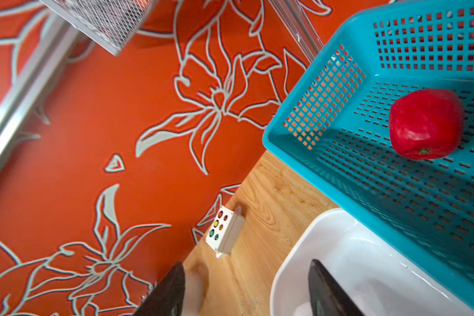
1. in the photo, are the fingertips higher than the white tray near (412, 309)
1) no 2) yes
2
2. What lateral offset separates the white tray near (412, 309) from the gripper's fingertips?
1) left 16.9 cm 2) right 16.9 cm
2
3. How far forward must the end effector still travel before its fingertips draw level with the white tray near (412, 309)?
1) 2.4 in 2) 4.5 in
1
